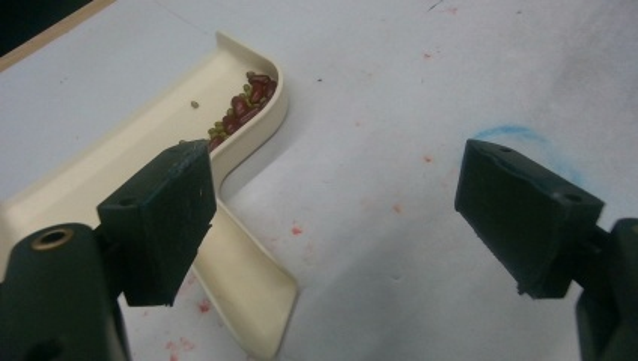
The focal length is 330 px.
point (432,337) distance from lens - 11 centimeters
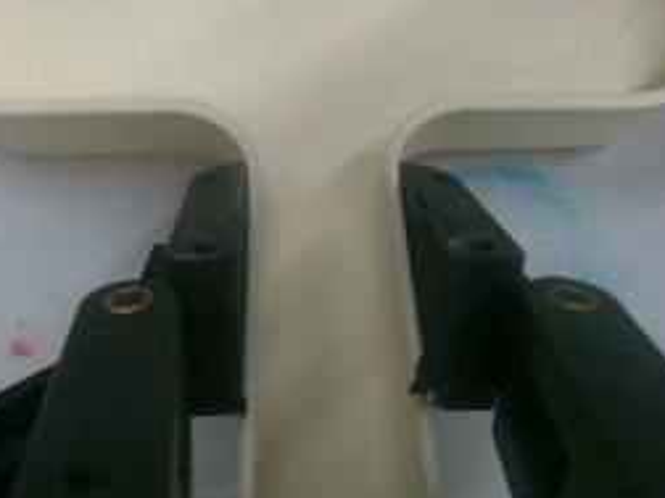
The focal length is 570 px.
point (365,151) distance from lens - 11 centimeters
